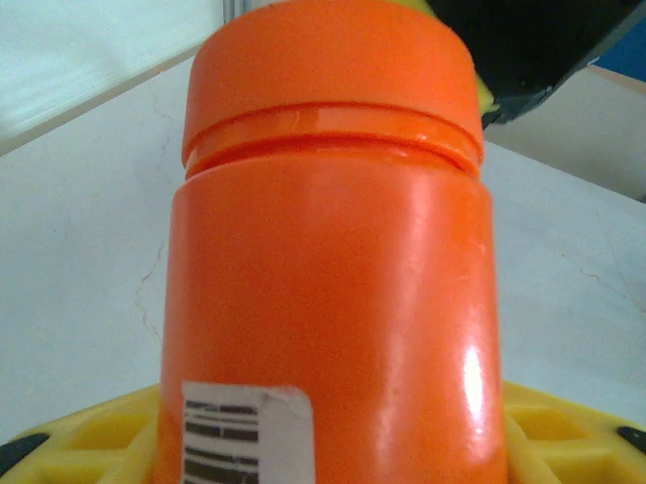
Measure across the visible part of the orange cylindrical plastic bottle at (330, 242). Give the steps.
Physical span ≈ 4.9 cm
Edge pixels: (171, 242), (492, 242)
Apparent span = 492 - 171 = 321 px
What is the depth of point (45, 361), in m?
0.292
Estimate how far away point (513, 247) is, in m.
0.452
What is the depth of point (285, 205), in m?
0.050
